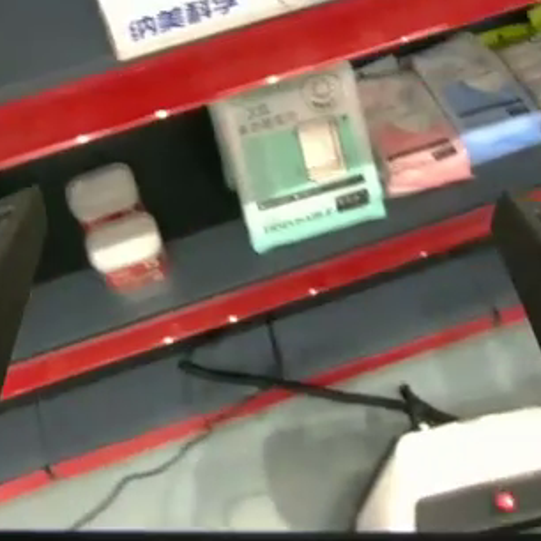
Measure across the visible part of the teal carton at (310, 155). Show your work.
Real size ≈ 17.9 cm
Edge pixels: (229, 178), (369, 140)
Apparent size = √((369 − 229)² + (178 − 140)²) = 145 px
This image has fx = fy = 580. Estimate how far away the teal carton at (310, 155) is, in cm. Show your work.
Depth = focal length × real size ÷ apparent size = 580 × 17.9 ÷ 145 = 71.6 cm
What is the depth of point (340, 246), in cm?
71.9
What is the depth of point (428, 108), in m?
0.76
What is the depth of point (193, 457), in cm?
110.3
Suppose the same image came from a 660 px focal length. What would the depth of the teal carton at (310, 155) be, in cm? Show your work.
Depth = focal length × real size ÷ apparent size = 660 × 17.9 ÷ 145 = 81.5 cm
